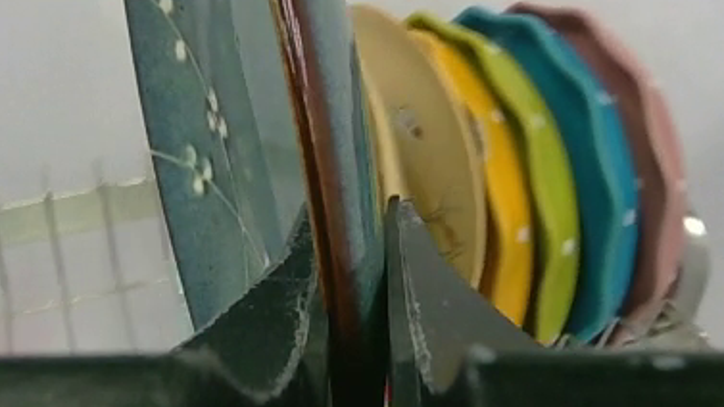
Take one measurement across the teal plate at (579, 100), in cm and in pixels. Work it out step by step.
True span ≈ 14.2 cm
Edges: (519, 15), (622, 304)
Span in the image = √((622 - 519)² + (304 - 15)²) = 307 px
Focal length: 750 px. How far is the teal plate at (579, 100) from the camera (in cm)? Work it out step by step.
Depth = focal length · true span / span in the image = 750 · 14.2 / 307 = 34.7 cm
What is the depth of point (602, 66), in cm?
35.5
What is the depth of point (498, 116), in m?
0.320
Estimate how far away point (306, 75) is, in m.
0.095
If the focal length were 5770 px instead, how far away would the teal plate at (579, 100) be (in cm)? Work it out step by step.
Depth = focal length · true span / span in the image = 5770 · 14.2 / 307 = 266.9 cm
